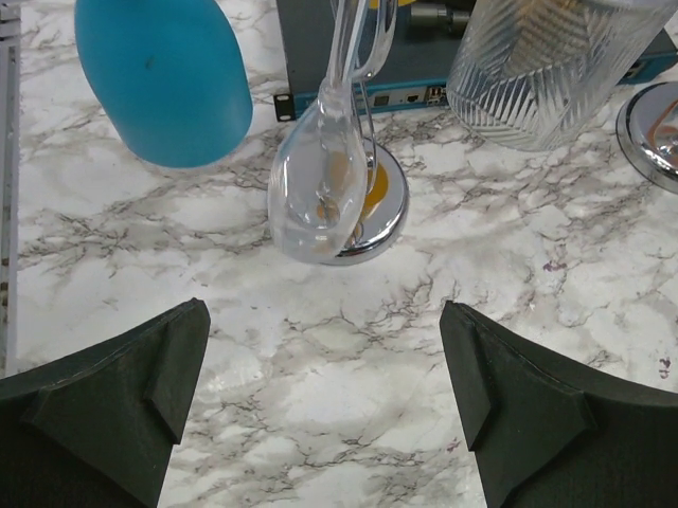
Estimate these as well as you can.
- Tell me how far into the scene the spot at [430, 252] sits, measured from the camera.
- 422 mm.
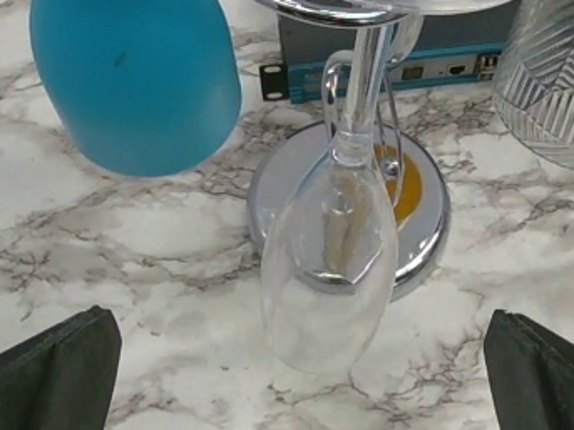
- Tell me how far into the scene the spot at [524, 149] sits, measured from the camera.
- 499 mm.
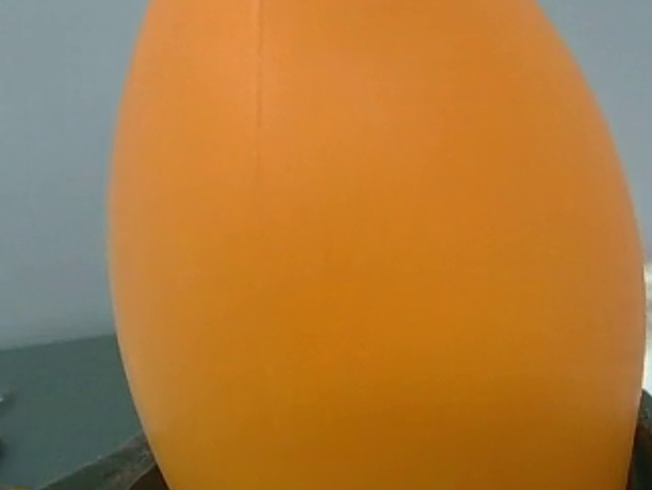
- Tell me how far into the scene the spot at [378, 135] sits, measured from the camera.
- 78 mm.
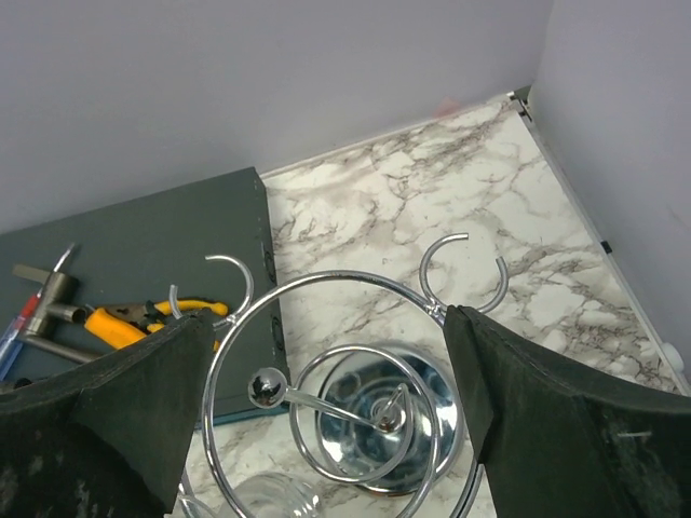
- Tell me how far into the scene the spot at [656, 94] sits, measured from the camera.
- 359 mm.
